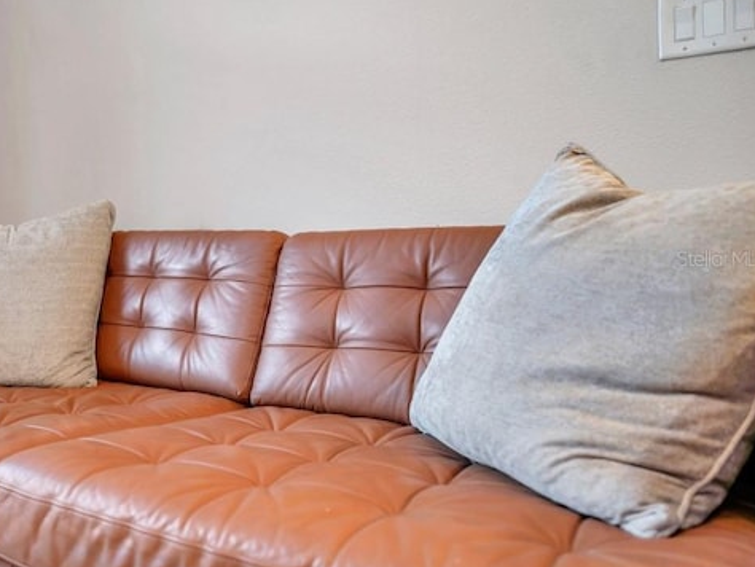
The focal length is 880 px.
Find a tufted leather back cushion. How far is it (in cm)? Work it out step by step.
Position in the image: (362, 316)
Edge pixels: (254, 402), (492, 226)
Apparent size = sqrt((492 - 254)^2 + (402 - 226)^2) = 296 px
True size ≈ 63.3 cm
Depth = focal length * true size / apparent size = 880 * 63.3 / 296 = 188.2 cm
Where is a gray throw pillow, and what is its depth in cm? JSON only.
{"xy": [8, 301], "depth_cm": 217.9}
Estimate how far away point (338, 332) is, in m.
1.897
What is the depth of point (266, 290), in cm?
206.0
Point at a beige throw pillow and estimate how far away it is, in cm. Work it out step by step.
Position in the image: (612, 348)
Edge pixels: (526, 484), (723, 185)
Apparent size = sqrt((723 - 526)^2 + (484 - 185)^2) = 358 px
True size ≈ 49.8 cm
Depth = focal length * true size / apparent size = 880 * 49.8 / 358 = 122.4 cm
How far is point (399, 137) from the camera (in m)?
2.127
